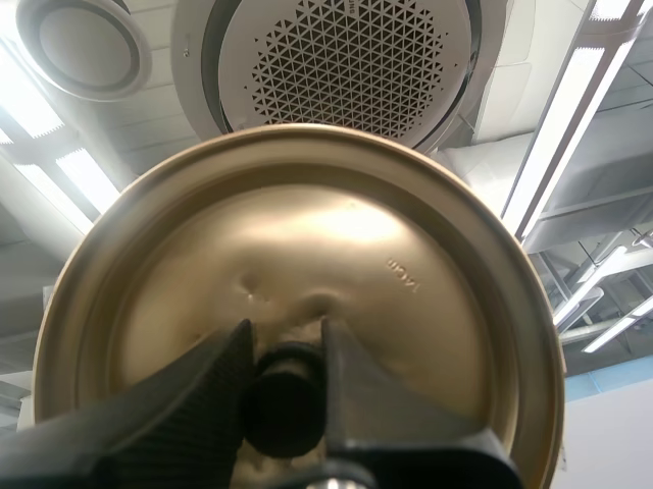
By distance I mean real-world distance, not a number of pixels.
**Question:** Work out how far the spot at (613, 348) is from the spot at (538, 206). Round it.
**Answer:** approximately 9 ft

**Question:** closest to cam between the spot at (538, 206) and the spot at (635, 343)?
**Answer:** the spot at (538, 206)

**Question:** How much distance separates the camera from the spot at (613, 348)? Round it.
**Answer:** approximately 12 ft

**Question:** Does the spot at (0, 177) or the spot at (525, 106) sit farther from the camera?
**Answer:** the spot at (525, 106)

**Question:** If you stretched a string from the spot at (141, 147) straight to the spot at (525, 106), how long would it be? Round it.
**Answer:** approximately 5 ft

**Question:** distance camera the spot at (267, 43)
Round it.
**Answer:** approximately 3 ft

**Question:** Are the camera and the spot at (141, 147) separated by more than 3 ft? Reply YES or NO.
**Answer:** YES

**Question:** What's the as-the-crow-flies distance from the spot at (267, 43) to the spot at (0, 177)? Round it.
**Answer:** approximately 4 ft

